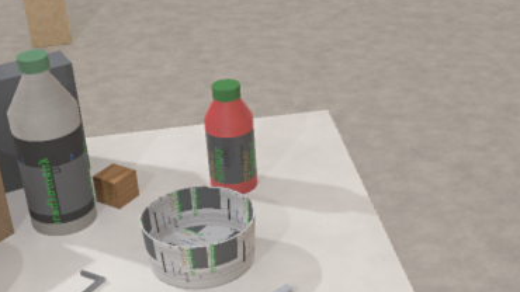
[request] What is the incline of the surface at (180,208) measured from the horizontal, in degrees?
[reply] 86
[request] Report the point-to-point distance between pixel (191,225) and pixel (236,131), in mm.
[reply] 111
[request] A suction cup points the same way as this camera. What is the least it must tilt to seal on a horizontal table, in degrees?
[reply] 62
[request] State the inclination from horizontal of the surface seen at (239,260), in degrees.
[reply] 85
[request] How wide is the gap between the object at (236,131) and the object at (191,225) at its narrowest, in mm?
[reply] 65
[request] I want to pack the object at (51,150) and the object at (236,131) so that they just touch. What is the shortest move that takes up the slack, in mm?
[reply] 127
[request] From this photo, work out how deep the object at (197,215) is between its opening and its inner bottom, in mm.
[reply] 44
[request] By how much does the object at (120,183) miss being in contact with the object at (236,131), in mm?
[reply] 79
